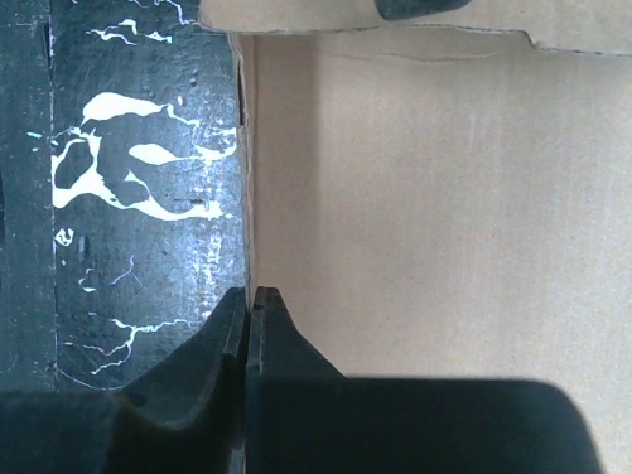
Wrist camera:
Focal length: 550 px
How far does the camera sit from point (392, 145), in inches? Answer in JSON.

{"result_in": 6.8}

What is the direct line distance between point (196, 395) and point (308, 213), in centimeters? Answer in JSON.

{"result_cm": 10.7}

